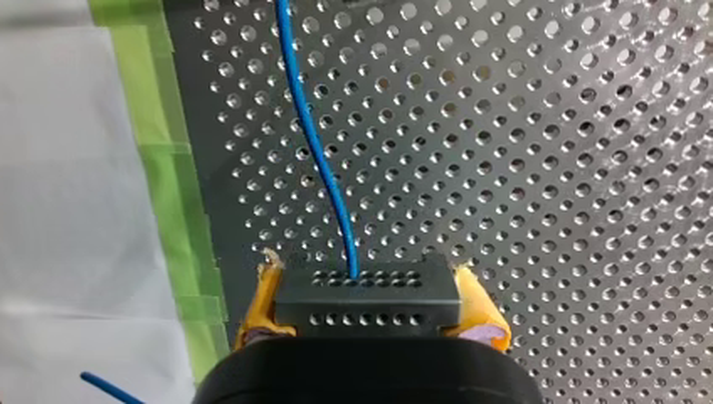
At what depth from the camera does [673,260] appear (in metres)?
0.336

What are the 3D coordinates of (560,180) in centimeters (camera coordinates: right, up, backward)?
(12.9, 2.3, -32.5)

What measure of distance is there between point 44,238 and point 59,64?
0.155m

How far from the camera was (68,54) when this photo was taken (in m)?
0.343

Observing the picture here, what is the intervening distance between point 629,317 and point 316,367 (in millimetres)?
345

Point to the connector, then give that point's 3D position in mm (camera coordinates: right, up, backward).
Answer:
(367, 298), at (2, -18, -109)

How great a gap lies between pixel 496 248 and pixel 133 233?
27.7 centimetres

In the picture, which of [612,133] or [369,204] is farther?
[369,204]

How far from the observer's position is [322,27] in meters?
0.308

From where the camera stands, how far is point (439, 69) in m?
0.308

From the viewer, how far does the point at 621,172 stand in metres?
0.317

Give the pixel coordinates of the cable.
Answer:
[325, 169]

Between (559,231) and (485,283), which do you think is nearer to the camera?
(559,231)

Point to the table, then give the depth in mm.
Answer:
(545, 169), 323 mm

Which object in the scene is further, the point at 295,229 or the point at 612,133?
the point at 295,229

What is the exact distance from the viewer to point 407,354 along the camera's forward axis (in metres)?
0.081

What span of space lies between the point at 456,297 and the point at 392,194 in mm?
239

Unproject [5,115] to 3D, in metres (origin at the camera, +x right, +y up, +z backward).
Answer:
(-0.262, 0.075, -0.377)

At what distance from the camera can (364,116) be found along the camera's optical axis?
1.073 feet

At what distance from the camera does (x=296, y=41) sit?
1.032 ft
